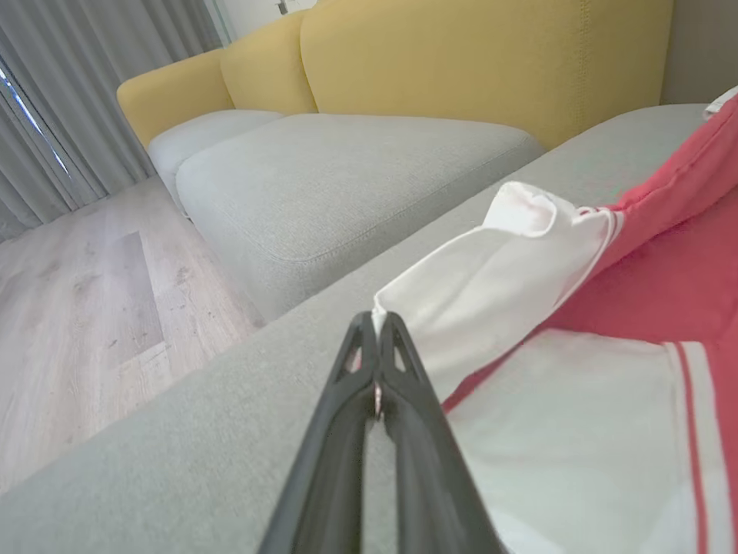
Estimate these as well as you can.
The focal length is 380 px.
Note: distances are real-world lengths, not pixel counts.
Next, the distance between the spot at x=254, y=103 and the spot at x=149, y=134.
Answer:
roughly 77.7 centimeters
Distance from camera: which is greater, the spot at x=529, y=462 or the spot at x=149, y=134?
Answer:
the spot at x=149, y=134
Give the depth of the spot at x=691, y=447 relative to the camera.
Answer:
roughly 15.3 centimeters
